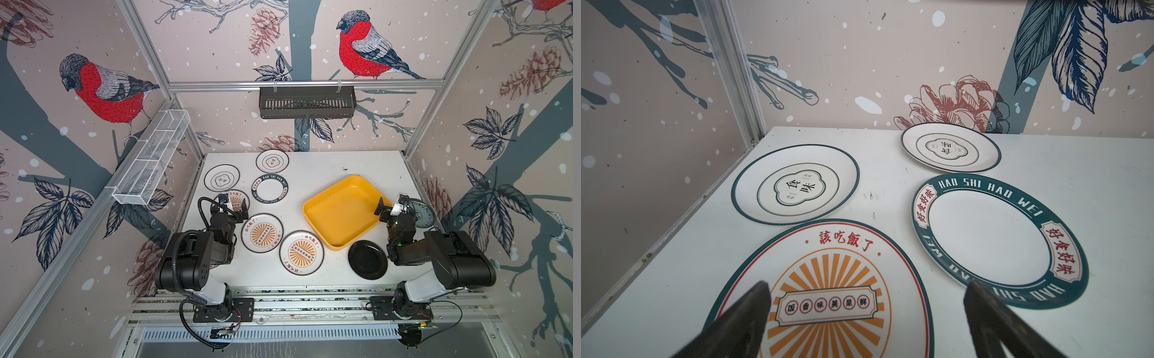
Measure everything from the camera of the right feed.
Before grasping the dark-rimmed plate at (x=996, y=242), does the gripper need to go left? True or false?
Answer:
False
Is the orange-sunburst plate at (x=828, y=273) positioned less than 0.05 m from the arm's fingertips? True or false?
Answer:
False
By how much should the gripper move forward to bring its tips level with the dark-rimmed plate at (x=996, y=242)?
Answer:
115 mm
